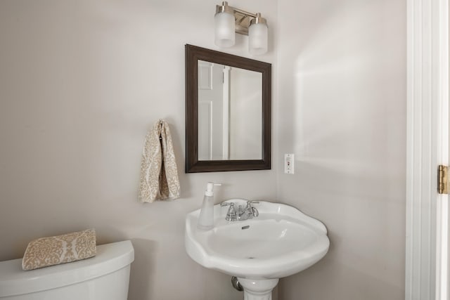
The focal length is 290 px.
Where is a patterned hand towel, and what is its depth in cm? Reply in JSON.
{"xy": [158, 166], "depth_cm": 126.9}
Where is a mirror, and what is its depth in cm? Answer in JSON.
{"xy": [226, 112], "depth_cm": 152.8}
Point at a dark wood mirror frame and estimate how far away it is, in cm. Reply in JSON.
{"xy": [193, 110], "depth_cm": 141.1}
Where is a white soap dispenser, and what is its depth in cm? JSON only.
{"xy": [207, 209], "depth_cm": 132.3}
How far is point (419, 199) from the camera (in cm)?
105.8
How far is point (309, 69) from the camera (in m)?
1.484
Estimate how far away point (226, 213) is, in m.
1.474
